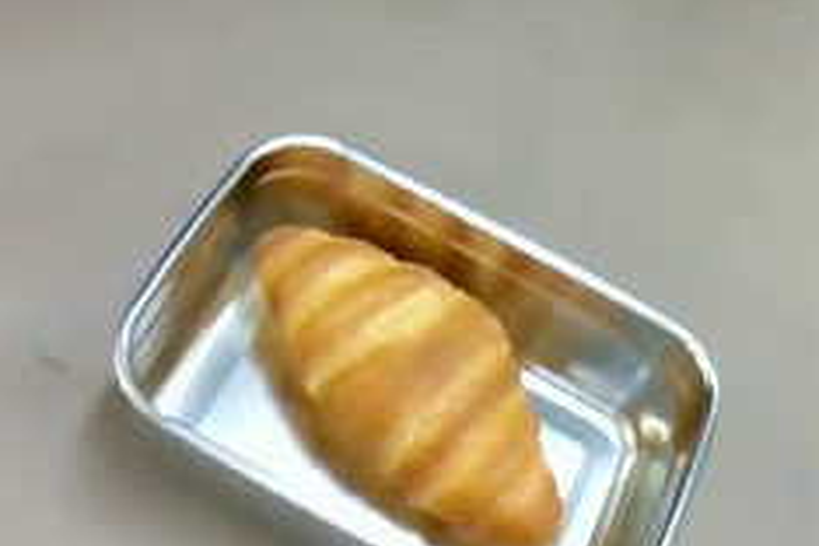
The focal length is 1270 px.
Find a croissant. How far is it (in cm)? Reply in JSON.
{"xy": [400, 372], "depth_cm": 41.6}
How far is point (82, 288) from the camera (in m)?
0.441
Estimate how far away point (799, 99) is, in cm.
60.2
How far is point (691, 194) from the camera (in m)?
0.551
